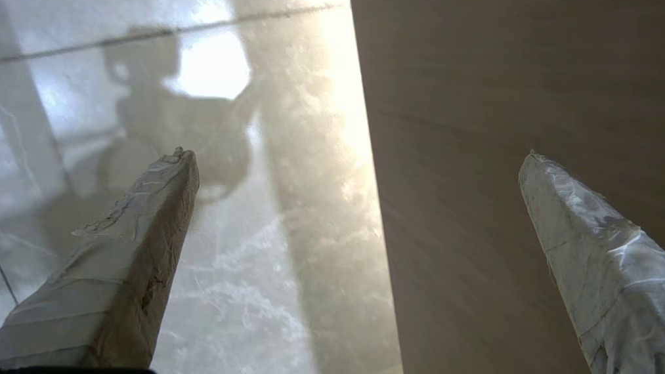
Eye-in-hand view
[INFO] the spot at pixel column 467, row 161 distance from viewpoint: 227 mm.
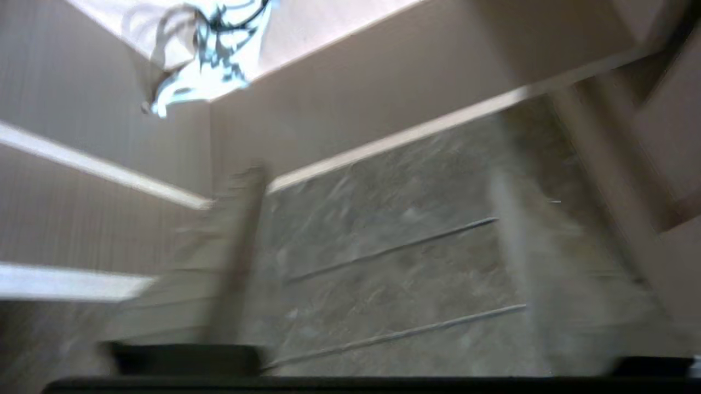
[INFO] the spot at pixel column 397, row 45 distance from viewpoint: 331 mm.
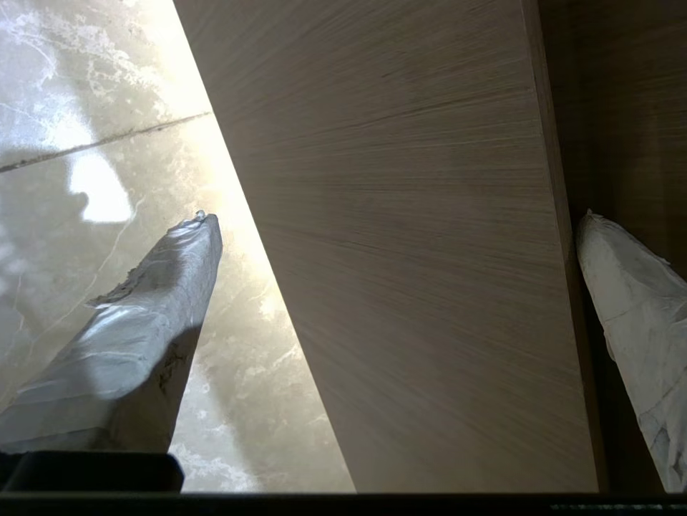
[INFO] the spot at pixel column 332, row 344 distance from viewpoint: 315 mm.
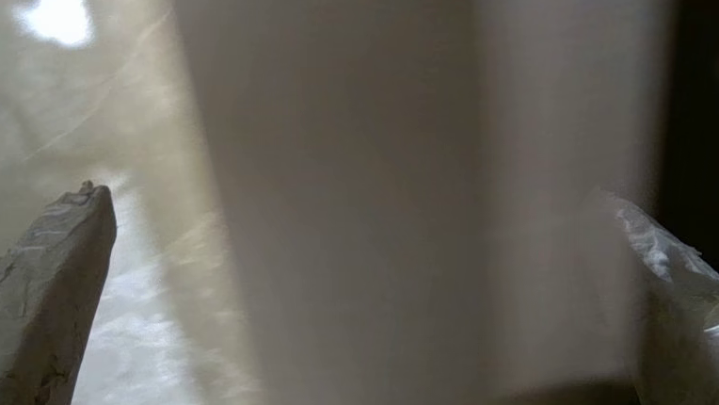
[INFO] the spot at pixel column 89, row 68 distance from viewpoint: 454 mm.
